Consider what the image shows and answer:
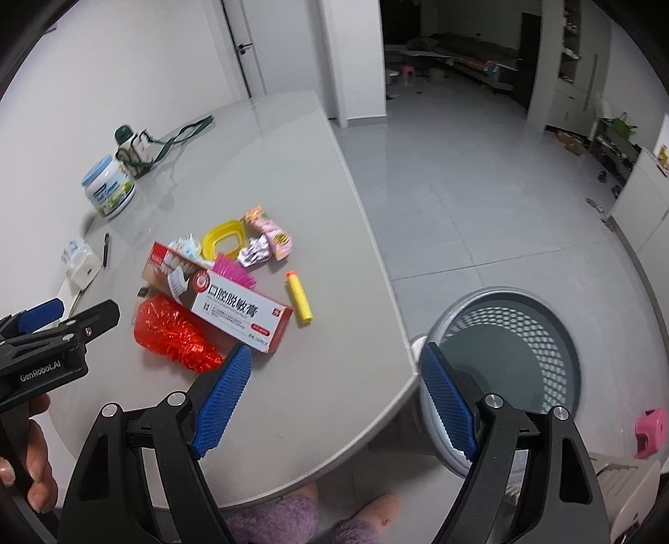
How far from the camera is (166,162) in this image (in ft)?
2.052

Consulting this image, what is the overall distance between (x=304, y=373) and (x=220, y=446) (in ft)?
0.434

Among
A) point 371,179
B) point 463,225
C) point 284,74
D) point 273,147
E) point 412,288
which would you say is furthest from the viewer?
point 284,74

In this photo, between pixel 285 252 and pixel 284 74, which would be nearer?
pixel 285 252

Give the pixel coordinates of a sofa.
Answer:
[456,46]

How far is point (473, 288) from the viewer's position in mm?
1079

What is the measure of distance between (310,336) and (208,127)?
0.892 meters

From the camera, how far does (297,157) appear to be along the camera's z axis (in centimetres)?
48.6

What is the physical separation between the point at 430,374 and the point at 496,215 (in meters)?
1.582

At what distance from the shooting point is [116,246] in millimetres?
440

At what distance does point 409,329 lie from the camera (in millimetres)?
1025

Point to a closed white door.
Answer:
(247,46)

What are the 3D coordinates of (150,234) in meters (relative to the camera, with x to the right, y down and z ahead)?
(-0.391, -0.108, 0.432)

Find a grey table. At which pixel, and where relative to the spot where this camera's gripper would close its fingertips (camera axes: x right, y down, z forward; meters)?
(293, 377), offset (-0.047, 0.061, 0.131)

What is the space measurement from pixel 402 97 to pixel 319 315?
3.302 m

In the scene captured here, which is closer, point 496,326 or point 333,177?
point 496,326

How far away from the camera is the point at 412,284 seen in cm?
113.3

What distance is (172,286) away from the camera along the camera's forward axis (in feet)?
0.858

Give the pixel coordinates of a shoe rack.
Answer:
[615,142]

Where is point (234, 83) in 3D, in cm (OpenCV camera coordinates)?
(-86.2, -171.8, 154.7)

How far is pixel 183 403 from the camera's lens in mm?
69

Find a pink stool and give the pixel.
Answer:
(650, 427)
